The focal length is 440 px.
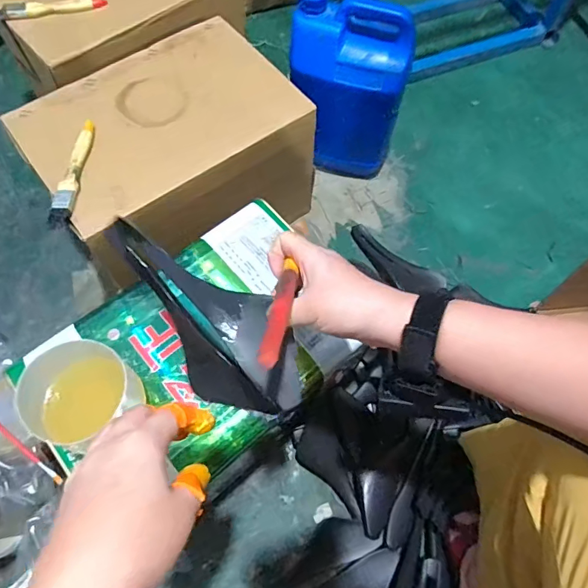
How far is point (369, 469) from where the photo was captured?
621mm

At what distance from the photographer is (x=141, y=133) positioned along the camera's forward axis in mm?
581

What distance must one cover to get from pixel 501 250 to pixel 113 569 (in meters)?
0.804

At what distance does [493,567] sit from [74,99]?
0.761 meters

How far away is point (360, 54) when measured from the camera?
657 millimetres

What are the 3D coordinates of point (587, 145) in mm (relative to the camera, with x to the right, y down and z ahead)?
(625, -315, 935)

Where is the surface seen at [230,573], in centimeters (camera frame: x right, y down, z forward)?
(-8.6, 38.2, 60.1)

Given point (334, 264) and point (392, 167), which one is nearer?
point (334, 264)

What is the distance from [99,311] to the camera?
20.09 inches

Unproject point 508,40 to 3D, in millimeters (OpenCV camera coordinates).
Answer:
(493, -581, 1015)

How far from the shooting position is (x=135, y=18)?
685mm

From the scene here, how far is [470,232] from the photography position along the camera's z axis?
32.56 inches

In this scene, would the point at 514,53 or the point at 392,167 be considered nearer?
the point at 392,167

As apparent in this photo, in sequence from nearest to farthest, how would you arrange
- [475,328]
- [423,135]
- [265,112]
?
[475,328] < [265,112] < [423,135]

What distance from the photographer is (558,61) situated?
103.0 centimetres

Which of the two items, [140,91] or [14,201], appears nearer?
[140,91]

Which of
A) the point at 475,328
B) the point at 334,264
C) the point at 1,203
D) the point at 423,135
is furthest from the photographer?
the point at 423,135

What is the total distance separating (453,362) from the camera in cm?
30.5

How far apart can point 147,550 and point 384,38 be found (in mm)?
680

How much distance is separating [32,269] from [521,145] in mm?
983

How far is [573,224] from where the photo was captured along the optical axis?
84.8cm

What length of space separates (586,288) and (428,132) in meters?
0.440

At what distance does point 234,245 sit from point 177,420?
0.906 feet
